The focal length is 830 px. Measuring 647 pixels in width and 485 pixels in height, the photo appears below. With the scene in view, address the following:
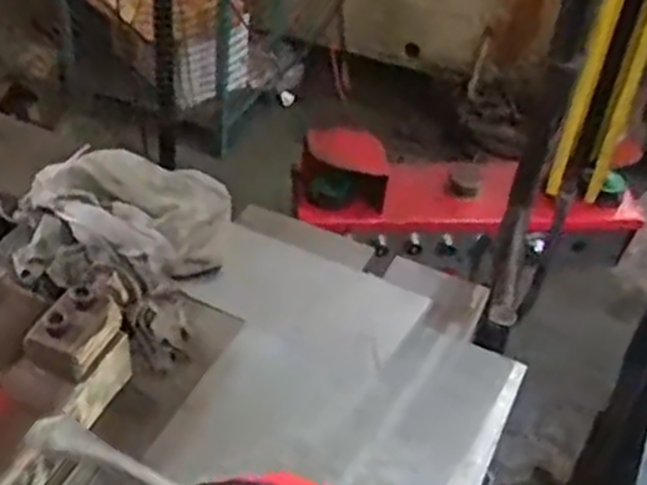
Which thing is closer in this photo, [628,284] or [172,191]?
[172,191]

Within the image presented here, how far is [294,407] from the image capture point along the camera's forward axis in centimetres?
75.7

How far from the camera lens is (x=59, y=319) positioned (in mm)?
567

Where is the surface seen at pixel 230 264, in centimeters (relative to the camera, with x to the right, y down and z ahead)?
(-9.9, 2.4, 87.6)

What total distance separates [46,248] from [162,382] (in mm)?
211

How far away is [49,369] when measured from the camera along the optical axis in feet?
1.922

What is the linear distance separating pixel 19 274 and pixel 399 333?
1.284 feet

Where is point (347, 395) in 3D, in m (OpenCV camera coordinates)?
(0.022, 0.142, 0.771)

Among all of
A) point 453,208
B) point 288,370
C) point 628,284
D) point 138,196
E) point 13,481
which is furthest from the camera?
point 628,284

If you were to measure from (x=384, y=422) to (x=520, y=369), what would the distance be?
0.146 m

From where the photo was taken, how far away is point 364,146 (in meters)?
1.340

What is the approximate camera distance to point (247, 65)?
2456mm

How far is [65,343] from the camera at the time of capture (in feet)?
1.871

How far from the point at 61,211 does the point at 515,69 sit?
2.217 meters

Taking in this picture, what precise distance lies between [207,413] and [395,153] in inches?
88.36

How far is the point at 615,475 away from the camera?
1.484 metres

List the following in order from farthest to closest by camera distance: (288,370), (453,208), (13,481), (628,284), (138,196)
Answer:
(628,284) > (453,208) > (138,196) > (288,370) > (13,481)

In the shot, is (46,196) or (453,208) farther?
(453,208)

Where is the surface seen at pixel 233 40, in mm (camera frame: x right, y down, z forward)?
(-248, -558, 2275)

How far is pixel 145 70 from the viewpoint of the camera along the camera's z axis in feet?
9.303

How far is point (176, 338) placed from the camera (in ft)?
2.595

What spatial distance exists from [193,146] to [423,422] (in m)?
2.253

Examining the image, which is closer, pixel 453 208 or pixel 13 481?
pixel 13 481
